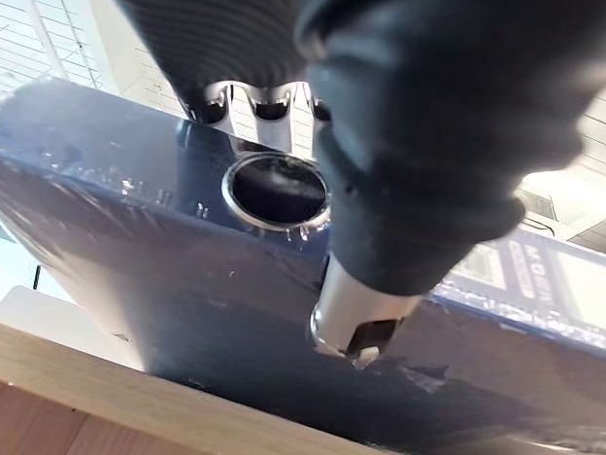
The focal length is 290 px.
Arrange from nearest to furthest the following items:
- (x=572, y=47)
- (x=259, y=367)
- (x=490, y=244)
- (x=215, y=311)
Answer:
(x=572, y=47) → (x=490, y=244) → (x=215, y=311) → (x=259, y=367)

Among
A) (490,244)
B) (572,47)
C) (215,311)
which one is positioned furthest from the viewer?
(215,311)

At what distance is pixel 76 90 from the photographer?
127mm

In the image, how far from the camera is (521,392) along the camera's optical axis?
120 millimetres

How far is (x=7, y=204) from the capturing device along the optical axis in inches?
4.66

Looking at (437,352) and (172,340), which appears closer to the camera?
(437,352)

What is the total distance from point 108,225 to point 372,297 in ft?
0.31

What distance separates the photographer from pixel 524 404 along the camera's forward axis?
12.6 centimetres

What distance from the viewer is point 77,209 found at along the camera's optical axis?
100mm

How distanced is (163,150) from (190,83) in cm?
2.4

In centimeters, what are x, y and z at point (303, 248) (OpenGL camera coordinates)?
(0.0, -0.7, -9.5)

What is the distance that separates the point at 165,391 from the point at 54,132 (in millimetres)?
111

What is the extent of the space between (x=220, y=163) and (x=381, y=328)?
0.07 m

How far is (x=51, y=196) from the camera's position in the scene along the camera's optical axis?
0.328ft

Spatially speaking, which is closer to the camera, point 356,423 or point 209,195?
point 209,195

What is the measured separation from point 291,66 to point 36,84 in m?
0.12

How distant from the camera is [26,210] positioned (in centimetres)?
11.4

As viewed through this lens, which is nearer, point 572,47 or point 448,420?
point 572,47

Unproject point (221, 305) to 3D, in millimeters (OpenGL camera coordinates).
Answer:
(-36, -35, -133)

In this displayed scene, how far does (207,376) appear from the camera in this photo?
203mm

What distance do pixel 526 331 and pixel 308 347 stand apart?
3.43 inches

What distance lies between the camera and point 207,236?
0.10 metres

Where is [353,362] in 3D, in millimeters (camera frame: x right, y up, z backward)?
(16, -41, -89)
